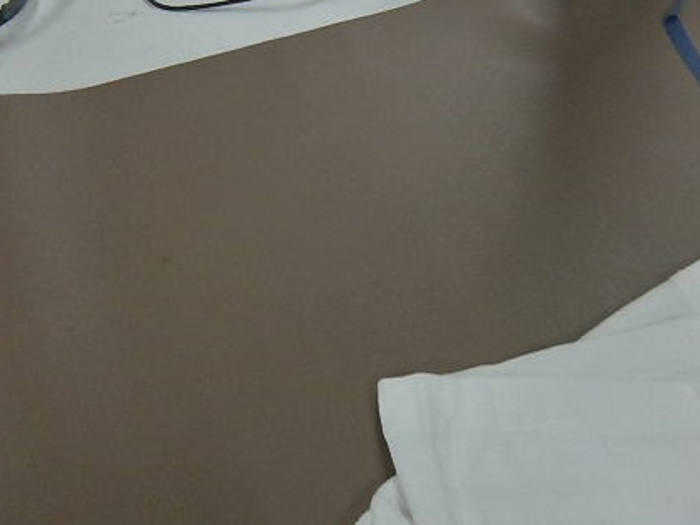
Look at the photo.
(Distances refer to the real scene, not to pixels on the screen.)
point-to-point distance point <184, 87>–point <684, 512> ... 296 mm
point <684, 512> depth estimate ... 280 mm
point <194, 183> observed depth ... 365 mm
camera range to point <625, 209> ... 347 mm
